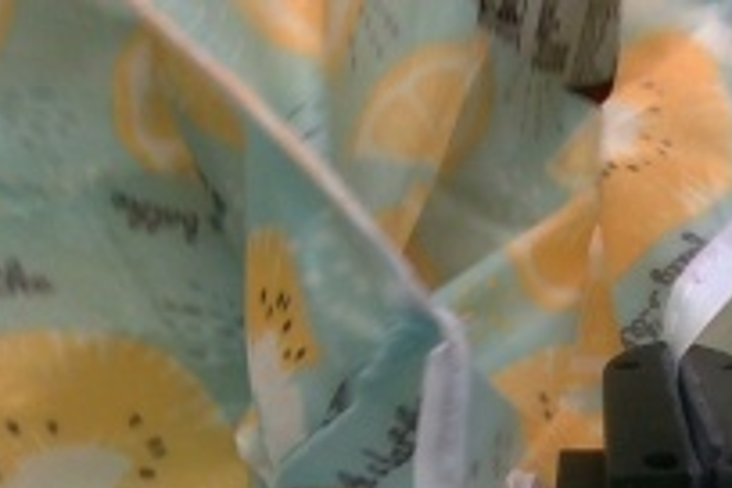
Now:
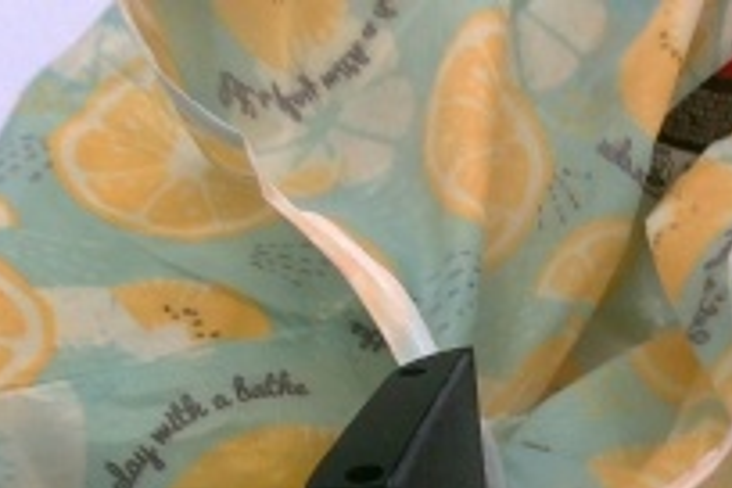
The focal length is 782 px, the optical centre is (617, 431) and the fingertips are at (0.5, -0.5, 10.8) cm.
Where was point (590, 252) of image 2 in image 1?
[421, 96]
